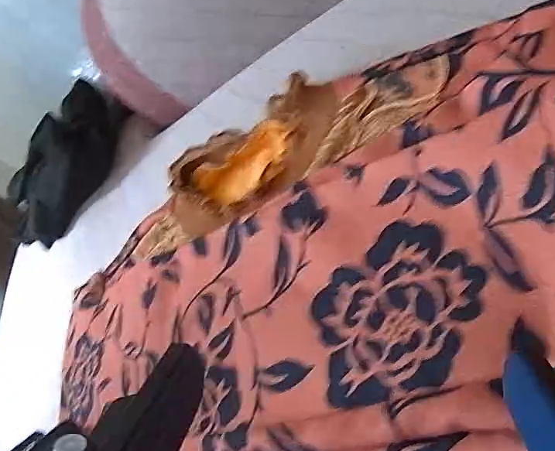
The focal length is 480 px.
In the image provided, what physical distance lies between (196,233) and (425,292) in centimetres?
20.0

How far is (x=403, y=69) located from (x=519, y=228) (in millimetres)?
132

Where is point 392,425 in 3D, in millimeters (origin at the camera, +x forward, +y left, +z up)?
(164, -41, -75)

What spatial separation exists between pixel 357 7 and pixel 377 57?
0.313 ft

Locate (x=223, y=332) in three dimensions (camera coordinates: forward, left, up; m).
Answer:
(0.255, 0.030, -0.058)

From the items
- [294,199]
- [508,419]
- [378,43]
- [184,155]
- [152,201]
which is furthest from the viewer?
[152,201]

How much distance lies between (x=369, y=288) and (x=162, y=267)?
0.603ft

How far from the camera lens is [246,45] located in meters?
0.476

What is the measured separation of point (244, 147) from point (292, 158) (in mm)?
55

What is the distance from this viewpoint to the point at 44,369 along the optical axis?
517 millimetres

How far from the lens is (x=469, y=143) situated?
0.189 meters

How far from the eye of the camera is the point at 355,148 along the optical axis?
251mm

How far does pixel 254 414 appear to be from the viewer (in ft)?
0.691

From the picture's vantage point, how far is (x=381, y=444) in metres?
0.167

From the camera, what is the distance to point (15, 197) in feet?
2.393

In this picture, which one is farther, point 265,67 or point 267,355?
point 265,67

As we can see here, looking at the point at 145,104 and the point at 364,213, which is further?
the point at 145,104

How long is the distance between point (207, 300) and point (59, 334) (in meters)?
0.340

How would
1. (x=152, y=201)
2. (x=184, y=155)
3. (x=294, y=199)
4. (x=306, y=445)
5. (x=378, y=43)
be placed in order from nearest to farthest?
(x=306, y=445), (x=294, y=199), (x=378, y=43), (x=184, y=155), (x=152, y=201)

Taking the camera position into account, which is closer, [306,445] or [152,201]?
[306,445]

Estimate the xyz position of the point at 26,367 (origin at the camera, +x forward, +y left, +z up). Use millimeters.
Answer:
(582, 357, -196)

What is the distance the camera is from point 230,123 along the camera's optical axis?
0.425 metres

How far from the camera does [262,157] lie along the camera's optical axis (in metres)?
0.313
